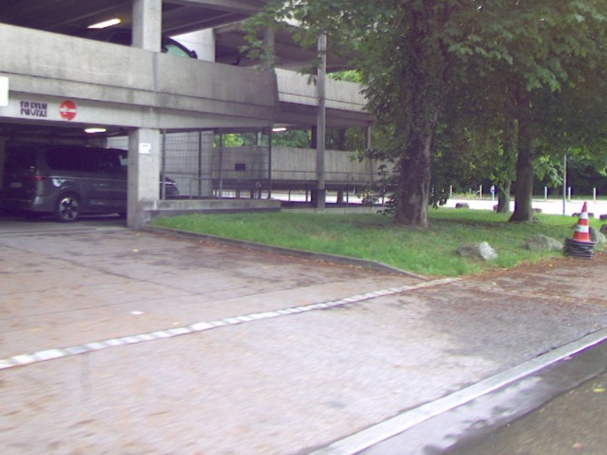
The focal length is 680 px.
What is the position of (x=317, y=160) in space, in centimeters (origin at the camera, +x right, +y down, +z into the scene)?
(49, -254, 2713)

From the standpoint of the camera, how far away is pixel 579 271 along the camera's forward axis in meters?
11.7

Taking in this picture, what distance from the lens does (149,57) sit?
14.2m

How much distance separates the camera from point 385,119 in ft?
66.3

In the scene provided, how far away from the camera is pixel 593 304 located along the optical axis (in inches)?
361

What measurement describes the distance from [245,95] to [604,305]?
32.0ft

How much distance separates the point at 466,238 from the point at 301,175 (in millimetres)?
13033

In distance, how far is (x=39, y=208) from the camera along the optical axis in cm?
1537

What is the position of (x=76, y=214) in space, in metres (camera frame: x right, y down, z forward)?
(-5.59, -0.27, 16.11)

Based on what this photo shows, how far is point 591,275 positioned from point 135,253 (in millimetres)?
6913

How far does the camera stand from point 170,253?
1073cm

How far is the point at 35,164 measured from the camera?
15287 millimetres

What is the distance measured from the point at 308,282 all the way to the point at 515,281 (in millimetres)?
3173

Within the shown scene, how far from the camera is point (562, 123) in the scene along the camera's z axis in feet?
59.7

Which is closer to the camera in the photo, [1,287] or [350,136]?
[1,287]

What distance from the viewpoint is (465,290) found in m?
9.32

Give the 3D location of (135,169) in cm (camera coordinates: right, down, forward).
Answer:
(-367, -121, 1441)

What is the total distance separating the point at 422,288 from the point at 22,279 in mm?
5034

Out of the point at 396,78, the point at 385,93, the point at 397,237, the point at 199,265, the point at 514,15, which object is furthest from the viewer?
the point at 385,93

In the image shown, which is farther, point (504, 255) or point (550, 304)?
point (504, 255)

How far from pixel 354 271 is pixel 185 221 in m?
5.02

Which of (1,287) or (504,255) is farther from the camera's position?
(504,255)

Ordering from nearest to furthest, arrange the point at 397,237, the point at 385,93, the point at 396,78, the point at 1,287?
1. the point at 1,287
2. the point at 397,237
3. the point at 396,78
4. the point at 385,93
